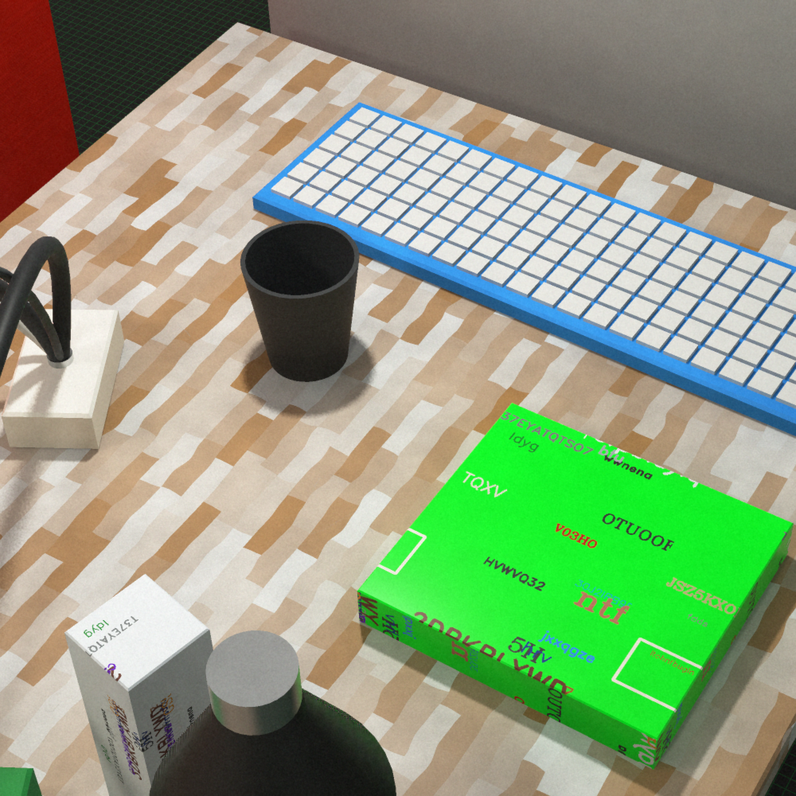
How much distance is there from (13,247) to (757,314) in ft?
1.650

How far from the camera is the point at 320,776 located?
0.576m

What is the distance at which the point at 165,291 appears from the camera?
1152mm

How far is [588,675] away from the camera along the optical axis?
89.2 centimetres

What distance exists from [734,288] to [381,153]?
274 millimetres

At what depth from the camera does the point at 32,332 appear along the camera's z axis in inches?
40.49

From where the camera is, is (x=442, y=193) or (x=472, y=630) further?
(x=442, y=193)

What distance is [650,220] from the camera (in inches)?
45.75

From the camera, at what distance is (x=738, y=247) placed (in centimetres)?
114.5

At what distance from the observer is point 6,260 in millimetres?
1179

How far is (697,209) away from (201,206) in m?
0.345

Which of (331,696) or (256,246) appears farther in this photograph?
(256,246)

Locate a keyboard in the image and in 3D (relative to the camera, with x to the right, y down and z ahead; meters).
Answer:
(556, 257), at (0.104, -0.092, 1.139)

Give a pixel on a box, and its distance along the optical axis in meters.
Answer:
(578, 580), 0.935 meters

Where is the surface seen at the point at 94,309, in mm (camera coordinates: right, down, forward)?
(-200, -59, 1142)

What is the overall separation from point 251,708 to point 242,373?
56.3 cm

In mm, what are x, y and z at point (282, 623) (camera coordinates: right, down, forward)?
(-64, 125, 956)

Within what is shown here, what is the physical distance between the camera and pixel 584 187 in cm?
119.4

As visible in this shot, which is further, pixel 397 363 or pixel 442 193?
pixel 442 193
